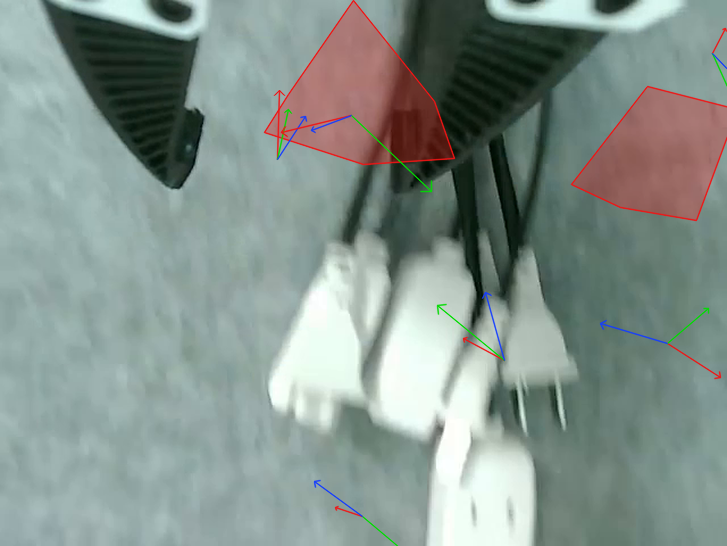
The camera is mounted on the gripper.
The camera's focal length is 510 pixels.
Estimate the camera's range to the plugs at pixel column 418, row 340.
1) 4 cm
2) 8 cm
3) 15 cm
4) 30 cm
3
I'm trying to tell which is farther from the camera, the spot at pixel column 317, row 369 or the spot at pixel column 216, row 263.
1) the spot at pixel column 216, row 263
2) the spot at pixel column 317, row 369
1
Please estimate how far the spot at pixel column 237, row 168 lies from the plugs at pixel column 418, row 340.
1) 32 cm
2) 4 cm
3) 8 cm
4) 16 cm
3
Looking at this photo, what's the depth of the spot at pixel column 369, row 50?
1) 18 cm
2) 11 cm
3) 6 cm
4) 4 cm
1
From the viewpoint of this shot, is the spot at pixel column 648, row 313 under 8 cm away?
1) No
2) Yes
1
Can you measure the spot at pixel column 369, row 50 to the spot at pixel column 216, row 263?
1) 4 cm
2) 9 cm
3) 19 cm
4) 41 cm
2
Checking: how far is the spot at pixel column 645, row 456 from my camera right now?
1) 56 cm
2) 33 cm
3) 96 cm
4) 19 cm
4
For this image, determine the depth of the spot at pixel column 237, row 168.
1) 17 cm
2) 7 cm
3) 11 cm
1
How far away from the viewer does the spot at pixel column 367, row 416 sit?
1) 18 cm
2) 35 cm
1
